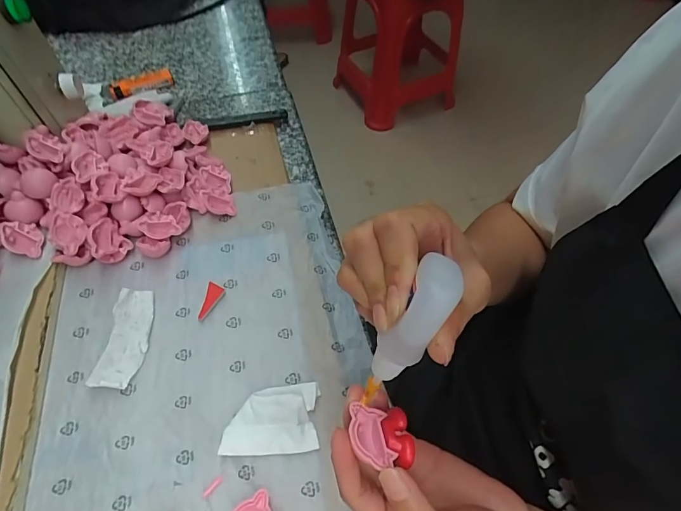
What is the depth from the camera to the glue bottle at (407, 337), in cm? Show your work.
Edge pixels: (452, 260), (368, 404)
Physical size parallel to the image plane: about 7.7 cm
Apparent size = sqrt((452 - 368)^2 + (404 - 260)^2) = 167 px
Focal length: about 400 px
Distance from the camera = focal length * physical size / apparent size = 400 * 7.7 / 167 = 18.4 cm
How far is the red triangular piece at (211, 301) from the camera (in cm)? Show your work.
Edge pixels: (213, 281), (200, 321)
Physical size parallel to the image plane: about 3.6 cm
Apparent size = sqrt((213 - 200)^2 + (321 - 281)^2) = 42 px
Distance from the camera = focal length * physical size / apparent size = 400 * 3.6 / 42 = 34.3 cm
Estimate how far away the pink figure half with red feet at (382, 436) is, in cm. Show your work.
Edge pixels: (378, 408), (378, 470)
Physical size parallel to the image plane: about 3.3 cm
Apparent size = 470 - 408 = 62 px
Distance from the camera = focal length * physical size / apparent size = 400 * 3.3 / 62 = 21.3 cm
